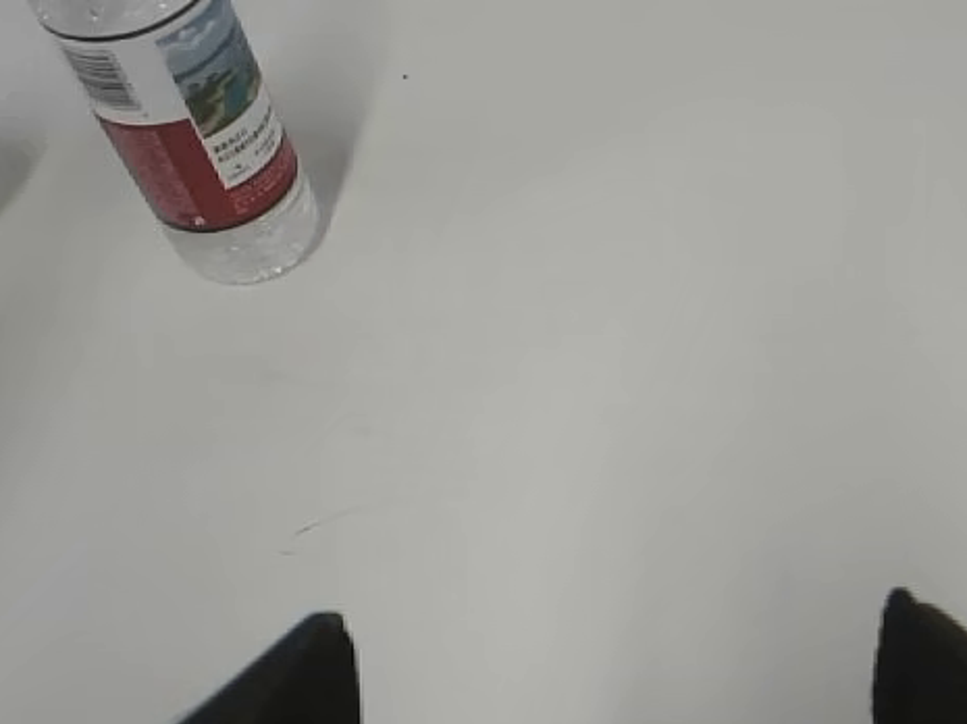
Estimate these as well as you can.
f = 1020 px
For a straight-on approach to the bottle near (165, 67), what lateral and vertical repositioning does the gripper need first in cm? Use a full sentence.
=> Centering the claw on the bottle near (165, 67) means moving it 15.3 cm left and 5.0 cm up.
How much approach distance remains between the fingertips and the bottle near (165, 67) in cm? Use a full sentence.
=> Counting only the direction the gripper points, the bottle near (165, 67) is ahead of the jaw tips by 29.3 cm.
